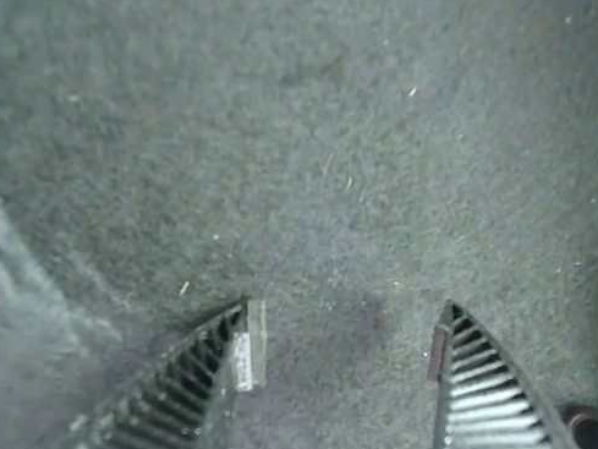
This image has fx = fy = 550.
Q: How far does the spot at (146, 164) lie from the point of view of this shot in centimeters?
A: 11.7 cm
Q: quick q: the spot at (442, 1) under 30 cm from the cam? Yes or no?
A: yes
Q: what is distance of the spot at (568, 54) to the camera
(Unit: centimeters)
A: 13.7 cm
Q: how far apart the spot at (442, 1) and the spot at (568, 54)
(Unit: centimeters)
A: 3.7 cm
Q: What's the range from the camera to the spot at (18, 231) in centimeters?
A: 11.2 cm
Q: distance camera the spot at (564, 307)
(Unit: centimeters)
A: 15.0 cm
